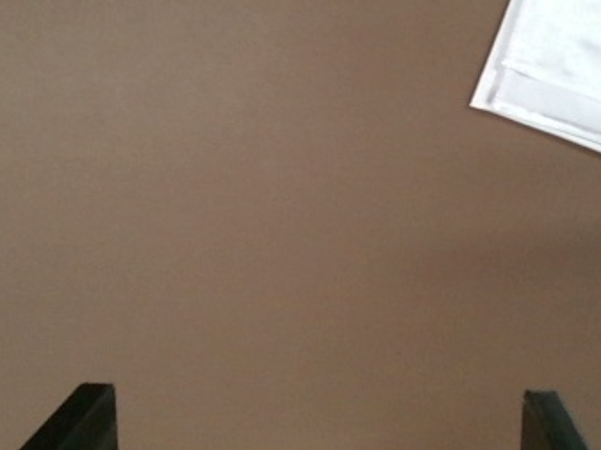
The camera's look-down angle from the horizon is 79 deg.
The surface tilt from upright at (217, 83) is 90 deg.
